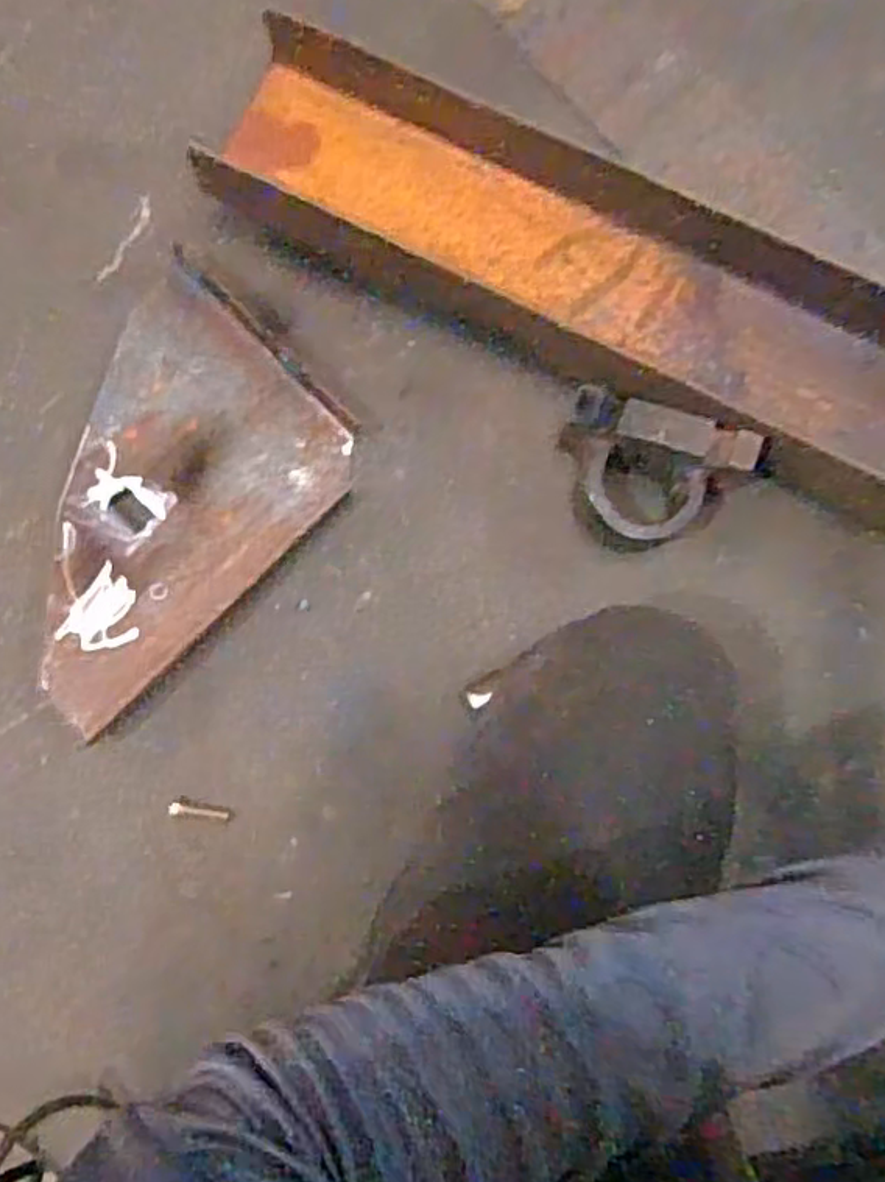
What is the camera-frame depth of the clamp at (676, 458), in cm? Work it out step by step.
Opposite edges: (569, 413), (759, 470)
Physical size across the line of sight ≈ 14.1 cm
Size in the image = √((759 − 569)² + (470 − 413)²) = 198 px
Focal length ≈ 940 px
Distance = focal length × physical size / size in the image = 940 × 14.1 / 198 = 66.9 cm
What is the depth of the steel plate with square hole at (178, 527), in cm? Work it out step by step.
Opposite edges: (46, 699), (343, 408)
Physical size across the line of sight ≈ 33.3 cm
Size in the image = √((343 − 46)² + (699 − 408)²) = 416 px
Distance = focal length × physical size / size in the image = 940 × 33.3 / 416 = 75.2 cm
